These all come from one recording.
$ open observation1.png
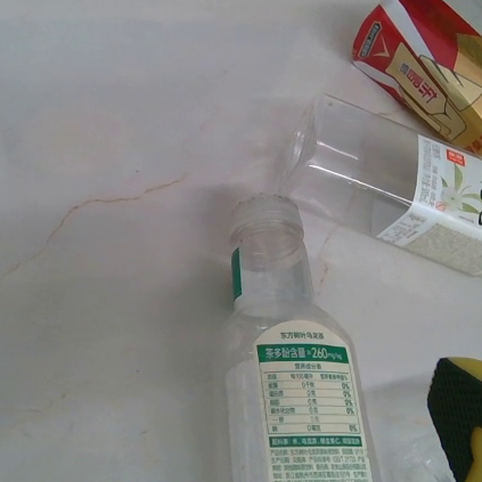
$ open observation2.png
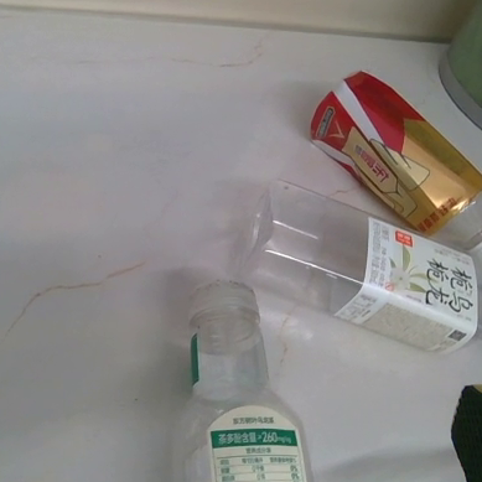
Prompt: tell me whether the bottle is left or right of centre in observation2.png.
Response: right

